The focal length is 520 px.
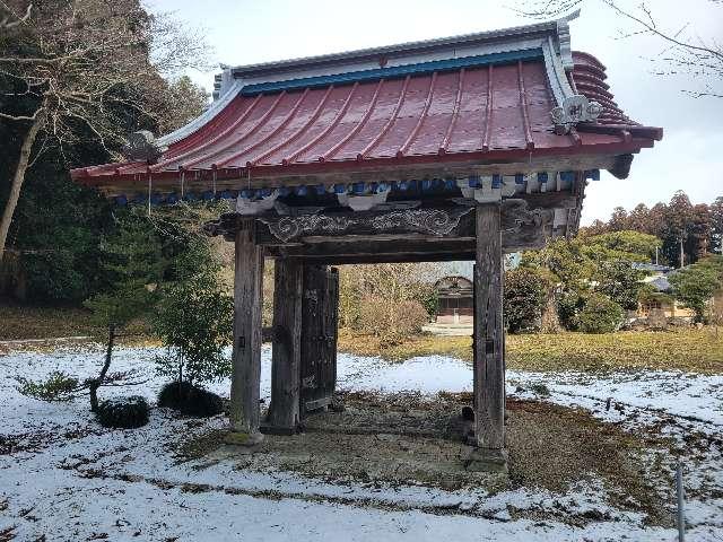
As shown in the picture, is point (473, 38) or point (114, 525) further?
point (473, 38)

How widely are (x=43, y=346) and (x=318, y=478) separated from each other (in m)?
14.6

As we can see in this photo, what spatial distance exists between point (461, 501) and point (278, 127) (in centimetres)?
460

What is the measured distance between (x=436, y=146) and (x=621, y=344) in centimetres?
1520

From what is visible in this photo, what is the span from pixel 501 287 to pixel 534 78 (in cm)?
280

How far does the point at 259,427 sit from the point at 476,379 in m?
2.68

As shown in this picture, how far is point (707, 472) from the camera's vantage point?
5.37 meters

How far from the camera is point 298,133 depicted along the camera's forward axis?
602cm

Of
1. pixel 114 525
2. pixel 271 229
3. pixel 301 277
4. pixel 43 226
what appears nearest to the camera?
pixel 114 525

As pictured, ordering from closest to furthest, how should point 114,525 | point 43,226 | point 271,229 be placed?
point 114,525, point 271,229, point 43,226

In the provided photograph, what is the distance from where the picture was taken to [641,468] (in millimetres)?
5543

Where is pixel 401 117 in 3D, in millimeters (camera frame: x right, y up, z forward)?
(457, 1744, 5949)

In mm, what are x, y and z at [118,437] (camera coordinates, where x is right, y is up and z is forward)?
(-3167, -2168, 6793)

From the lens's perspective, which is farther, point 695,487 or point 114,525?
point 695,487

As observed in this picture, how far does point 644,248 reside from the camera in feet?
107

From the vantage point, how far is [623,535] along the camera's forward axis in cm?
376

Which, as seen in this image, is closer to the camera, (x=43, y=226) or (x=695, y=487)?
(x=695, y=487)

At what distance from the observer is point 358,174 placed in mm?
4836

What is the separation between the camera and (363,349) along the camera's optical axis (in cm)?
1917

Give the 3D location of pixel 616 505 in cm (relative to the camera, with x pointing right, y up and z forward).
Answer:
(214, -197, 439)

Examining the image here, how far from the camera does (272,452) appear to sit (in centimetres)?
591

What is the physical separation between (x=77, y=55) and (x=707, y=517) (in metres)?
15.3

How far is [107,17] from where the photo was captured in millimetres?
15023
